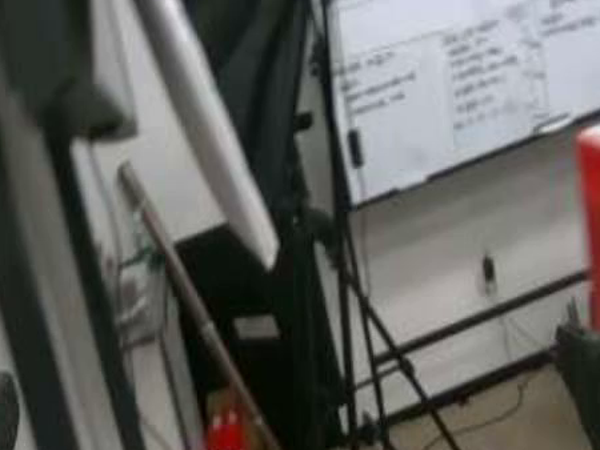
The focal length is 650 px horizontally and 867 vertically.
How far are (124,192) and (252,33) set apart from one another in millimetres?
1450

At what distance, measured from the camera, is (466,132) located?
2512mm

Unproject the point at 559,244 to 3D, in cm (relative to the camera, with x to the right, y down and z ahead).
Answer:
(107.7, 7.0, 285.5)

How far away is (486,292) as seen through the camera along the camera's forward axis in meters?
2.808

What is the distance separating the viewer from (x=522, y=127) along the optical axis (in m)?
2.559

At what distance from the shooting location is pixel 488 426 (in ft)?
8.622

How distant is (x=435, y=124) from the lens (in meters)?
2.483

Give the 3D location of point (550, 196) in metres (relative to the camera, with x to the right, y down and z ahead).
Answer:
(1.020, -0.079, 2.817)

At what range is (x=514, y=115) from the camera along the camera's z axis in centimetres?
254.6

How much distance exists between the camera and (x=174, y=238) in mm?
2530

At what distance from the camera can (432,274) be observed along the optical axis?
275.2 centimetres

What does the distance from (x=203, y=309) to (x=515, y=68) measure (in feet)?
4.364

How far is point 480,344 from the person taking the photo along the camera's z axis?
2.810 metres

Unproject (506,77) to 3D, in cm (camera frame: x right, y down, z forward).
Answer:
(74.5, -39.7, 252.3)
